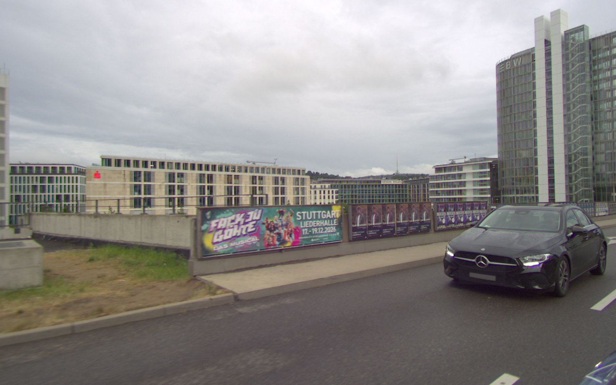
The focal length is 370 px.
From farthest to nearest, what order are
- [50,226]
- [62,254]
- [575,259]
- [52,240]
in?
1. [50,226]
2. [52,240]
3. [62,254]
4. [575,259]

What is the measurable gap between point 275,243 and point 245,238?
70 centimetres

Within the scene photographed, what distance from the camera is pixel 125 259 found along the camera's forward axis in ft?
28.9

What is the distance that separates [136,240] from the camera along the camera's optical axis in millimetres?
10621

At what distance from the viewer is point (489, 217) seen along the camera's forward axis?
25.0 feet

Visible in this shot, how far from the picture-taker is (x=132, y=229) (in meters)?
10.8

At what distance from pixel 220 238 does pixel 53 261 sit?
4.88m

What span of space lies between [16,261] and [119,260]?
2.57 m

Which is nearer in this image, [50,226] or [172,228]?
[172,228]

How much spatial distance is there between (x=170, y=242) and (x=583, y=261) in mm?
8786

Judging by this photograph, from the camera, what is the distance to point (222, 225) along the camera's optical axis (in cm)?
685

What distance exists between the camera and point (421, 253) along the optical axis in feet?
29.4

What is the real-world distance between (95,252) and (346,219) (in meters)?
6.69

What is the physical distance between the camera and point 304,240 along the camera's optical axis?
26.6 feet

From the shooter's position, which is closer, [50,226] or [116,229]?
[116,229]

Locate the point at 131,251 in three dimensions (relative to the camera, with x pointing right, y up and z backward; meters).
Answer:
(-4.64, -1.49, -9.69)

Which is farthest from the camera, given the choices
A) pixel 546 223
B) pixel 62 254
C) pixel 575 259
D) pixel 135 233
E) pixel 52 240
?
pixel 52 240

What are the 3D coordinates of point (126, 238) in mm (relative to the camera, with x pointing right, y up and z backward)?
(-5414, -1332, -10974)

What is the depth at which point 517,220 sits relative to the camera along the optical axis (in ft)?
25.8

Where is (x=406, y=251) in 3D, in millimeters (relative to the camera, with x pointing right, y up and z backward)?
(2436, -1396, -9299)

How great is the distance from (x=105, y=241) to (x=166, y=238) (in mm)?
2614

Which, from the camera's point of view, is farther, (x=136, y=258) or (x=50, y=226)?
(x=50, y=226)

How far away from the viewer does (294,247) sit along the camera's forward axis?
316 inches
